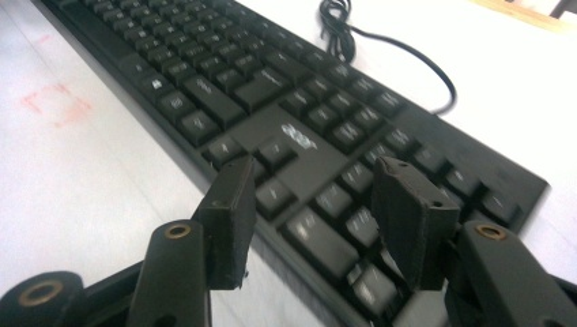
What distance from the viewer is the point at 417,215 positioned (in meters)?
0.074

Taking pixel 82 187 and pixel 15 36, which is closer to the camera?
pixel 82 187

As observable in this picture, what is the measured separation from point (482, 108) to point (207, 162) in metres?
0.203

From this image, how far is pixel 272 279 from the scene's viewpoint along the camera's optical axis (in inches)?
5.39

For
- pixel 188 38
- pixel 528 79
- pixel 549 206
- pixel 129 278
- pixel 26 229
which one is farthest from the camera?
pixel 528 79

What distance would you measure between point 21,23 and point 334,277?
337mm

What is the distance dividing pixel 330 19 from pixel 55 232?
260 mm

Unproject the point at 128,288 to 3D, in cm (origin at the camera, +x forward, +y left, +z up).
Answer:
(6.4, 3.4, -2.7)

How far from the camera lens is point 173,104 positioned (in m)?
0.177

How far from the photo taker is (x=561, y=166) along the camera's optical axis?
18.9cm

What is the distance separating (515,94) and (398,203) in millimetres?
221

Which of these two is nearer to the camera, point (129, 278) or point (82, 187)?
point (129, 278)

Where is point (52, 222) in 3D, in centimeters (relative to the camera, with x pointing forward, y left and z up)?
(14.8, 11.8, -3.0)

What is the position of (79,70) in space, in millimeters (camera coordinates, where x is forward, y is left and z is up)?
(225, 159, 72)

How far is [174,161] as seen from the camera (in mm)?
175

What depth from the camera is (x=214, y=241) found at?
0.073 meters

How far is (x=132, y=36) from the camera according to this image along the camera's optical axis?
21.9 cm

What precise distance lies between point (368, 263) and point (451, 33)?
0.267m

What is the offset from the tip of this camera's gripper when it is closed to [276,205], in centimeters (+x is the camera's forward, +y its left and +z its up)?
(2.7, 1.4, -1.1)

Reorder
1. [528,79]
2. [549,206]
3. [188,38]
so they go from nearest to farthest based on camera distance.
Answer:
[549,206] < [188,38] < [528,79]

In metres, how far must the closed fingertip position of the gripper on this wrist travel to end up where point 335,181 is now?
0.042

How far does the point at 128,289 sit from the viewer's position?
0.064 metres

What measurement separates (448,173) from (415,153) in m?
0.019

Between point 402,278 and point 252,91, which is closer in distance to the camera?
point 402,278

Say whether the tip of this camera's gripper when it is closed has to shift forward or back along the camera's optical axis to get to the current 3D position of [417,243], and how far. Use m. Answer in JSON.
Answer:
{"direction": "back", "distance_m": 0.038}

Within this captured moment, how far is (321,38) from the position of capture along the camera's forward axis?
26.6 centimetres

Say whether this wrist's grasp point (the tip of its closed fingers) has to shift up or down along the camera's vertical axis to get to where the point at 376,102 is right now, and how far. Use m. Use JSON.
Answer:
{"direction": "up", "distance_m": 0.046}
